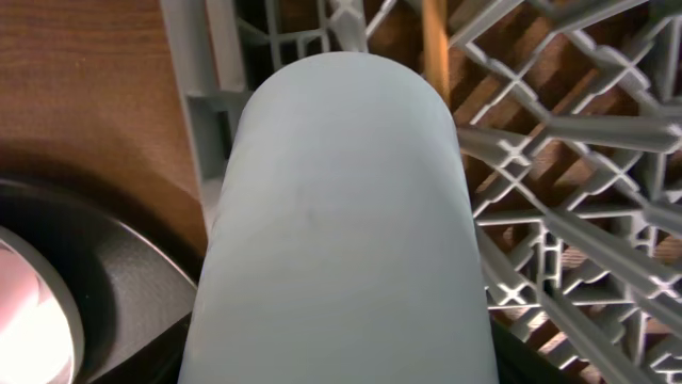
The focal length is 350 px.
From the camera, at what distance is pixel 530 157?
0.19m

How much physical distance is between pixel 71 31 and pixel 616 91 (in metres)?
0.33

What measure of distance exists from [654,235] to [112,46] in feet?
1.13

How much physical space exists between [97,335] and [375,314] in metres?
0.29

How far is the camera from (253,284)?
6.7 cm

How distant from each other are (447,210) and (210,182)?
0.08 metres

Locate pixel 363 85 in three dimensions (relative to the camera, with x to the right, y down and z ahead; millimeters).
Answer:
(7, -28, 93)

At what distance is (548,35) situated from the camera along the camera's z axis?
7.04 inches

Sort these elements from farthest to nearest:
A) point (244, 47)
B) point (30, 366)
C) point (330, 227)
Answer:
point (30, 366) → point (244, 47) → point (330, 227)

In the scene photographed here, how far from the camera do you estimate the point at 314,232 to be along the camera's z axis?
0.229ft

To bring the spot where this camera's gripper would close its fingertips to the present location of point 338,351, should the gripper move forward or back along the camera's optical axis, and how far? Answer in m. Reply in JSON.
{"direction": "back", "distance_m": 0.036}

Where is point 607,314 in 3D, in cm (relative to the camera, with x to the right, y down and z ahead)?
(16.6, 7.6, 21.0)

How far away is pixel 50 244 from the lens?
250 millimetres

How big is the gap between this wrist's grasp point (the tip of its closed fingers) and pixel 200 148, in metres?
0.07

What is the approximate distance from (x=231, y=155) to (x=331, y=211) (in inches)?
1.80

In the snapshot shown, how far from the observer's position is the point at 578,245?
171 millimetres

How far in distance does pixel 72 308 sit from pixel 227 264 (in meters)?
0.25

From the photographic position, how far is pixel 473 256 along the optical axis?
0.08 meters

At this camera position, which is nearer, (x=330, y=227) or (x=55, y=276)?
(x=330, y=227)

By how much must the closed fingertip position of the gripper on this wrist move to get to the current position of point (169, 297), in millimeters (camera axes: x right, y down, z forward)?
(-123, 43, 157)

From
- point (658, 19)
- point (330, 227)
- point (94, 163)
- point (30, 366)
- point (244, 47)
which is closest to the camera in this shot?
point (330, 227)

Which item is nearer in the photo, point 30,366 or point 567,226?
point 567,226

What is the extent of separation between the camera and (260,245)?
0.234 feet

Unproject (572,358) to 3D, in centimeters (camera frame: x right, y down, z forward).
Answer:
(4.4, 3.1, 6.4)

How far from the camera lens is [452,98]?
0.660 feet

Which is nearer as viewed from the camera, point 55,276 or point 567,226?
point 567,226

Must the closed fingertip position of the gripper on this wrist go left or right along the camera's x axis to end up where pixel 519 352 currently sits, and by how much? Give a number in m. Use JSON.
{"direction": "right", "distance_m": 0.043}
